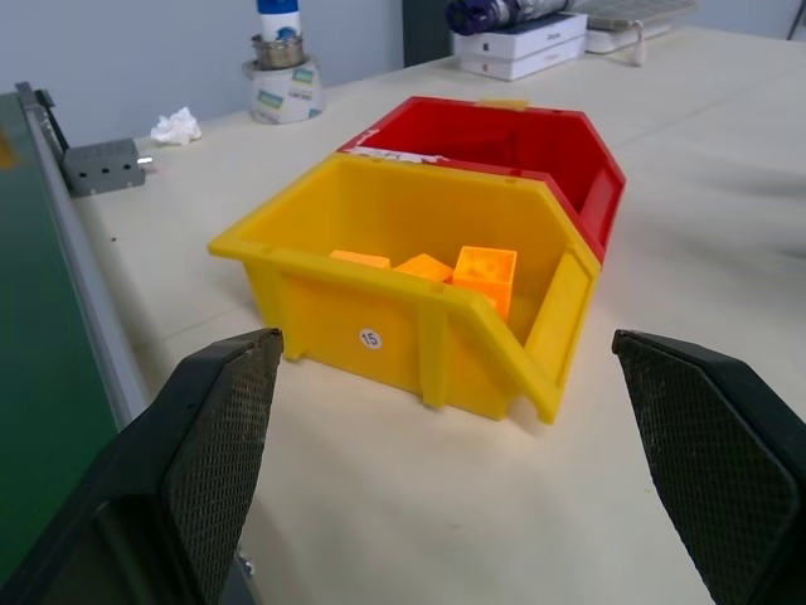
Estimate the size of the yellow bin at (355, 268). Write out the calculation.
Physical size ≈ 19.1 cm
Endpoints: (214, 240), (585, 314)
Size in pixels = sqrt((585 - 214)^2 + (314 - 240)^2) = 378 px
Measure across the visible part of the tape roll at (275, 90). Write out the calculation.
Physical size ≈ 8.6 cm
Endpoints: (250, 94), (321, 85)
Size in pixels = sqrt((321 - 250)^2 + (94 - 85)^2) = 72 px
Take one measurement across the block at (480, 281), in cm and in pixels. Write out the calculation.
Physical size ≈ 3.0 cm
Endpoints: (454, 278), (511, 286)
Size in pixels = sqrt((511 - 454)^2 + (286 - 278)^2) = 58 px
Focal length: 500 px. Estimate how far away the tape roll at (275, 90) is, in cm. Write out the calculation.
Distance = focal length * physical size / size in pixels = 500 * 8.6 / 72 = 59.7 cm
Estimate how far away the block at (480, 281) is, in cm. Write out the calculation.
Distance = focal length * physical size / size in pixels = 500 * 3.0 / 58 = 25.9 cm
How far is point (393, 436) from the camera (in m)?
0.24
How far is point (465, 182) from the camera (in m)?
0.28
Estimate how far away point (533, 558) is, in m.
0.19
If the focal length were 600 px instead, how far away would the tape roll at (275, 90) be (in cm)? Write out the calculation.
Distance = focal length * physical size / size in pixels = 600 * 8.6 / 72 = 71.7 cm
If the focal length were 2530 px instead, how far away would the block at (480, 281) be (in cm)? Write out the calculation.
Distance = focal length * physical size / size in pixels = 2530 * 3.0 / 58 = 130.9 cm
